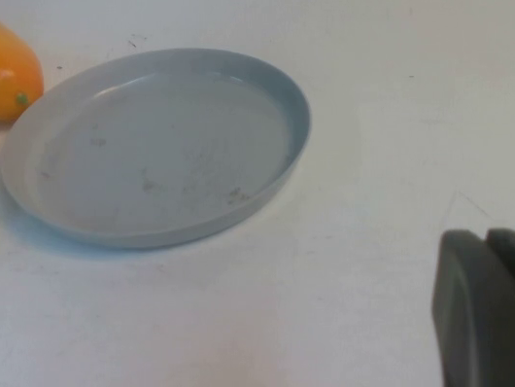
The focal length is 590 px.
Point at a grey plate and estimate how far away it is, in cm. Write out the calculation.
Location: (156, 148)
Edges: (6, 186), (308, 111)
Apparent size = sqrt((308 - 6)^2 + (186 - 111)^2) = 311 px
Physical size ≈ 19.2 cm
Depth = focal length * physical size / apparent size = 590 * 19.2 / 311 = 36.4 cm
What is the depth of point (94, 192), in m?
0.363
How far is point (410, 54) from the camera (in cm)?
45.3
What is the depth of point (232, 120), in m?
0.405
